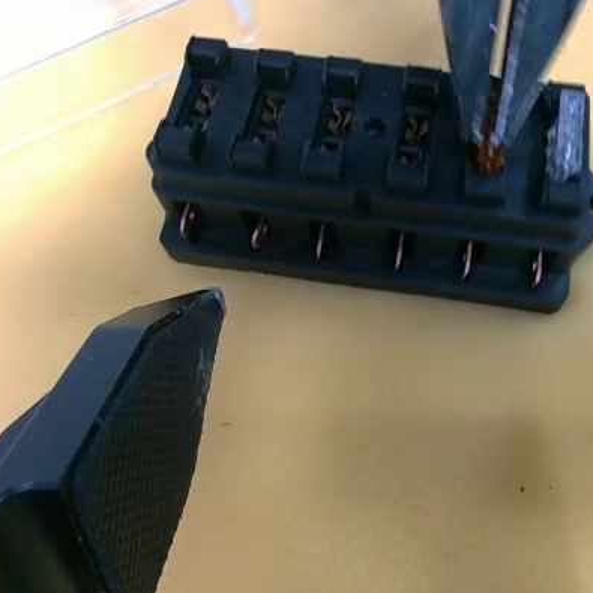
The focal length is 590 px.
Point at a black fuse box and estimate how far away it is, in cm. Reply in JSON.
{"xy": [311, 167], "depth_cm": 11.6}
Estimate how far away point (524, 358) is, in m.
0.125
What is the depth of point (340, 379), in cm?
12.5
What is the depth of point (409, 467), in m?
0.116
